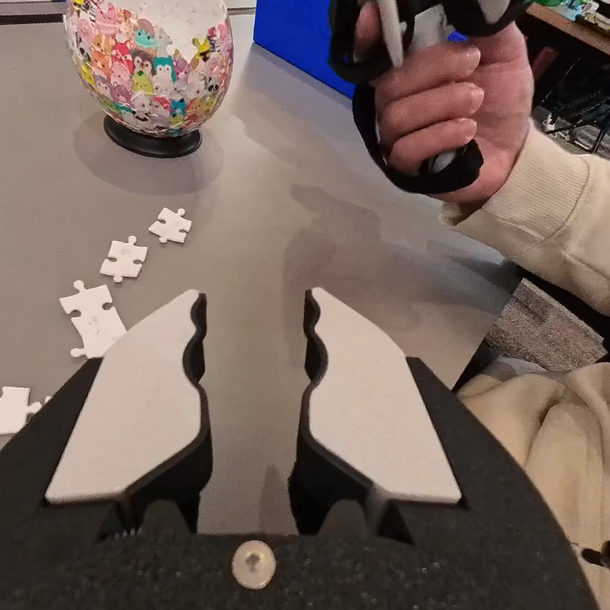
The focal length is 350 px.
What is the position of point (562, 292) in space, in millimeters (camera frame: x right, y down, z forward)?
(243, -11, 380)

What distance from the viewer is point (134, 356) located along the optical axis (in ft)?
0.284

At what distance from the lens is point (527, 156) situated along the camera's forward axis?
27.7 cm

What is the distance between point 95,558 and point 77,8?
324mm

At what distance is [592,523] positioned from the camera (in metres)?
0.224

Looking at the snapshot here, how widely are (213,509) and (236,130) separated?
362mm

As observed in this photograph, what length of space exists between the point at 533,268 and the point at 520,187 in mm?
82

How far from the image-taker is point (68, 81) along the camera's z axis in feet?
1.103

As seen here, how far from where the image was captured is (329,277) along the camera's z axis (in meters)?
0.295

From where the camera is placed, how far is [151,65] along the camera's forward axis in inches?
9.47

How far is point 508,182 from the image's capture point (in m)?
0.280

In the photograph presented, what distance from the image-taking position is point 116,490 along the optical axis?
57 mm

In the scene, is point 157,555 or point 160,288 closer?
point 157,555

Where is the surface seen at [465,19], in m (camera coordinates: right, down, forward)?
(0.081, -0.150, 0.205)

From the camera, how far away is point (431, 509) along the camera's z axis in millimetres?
62

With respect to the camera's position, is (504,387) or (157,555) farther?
(504,387)

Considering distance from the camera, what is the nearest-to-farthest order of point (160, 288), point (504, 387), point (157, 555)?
point (157, 555), point (160, 288), point (504, 387)

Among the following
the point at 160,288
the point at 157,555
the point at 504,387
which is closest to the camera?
the point at 157,555

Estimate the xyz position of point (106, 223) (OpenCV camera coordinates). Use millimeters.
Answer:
(-150, -60, 248)

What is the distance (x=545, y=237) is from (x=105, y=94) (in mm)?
354

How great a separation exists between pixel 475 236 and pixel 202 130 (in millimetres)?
279

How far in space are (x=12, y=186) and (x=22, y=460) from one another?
27.0 centimetres
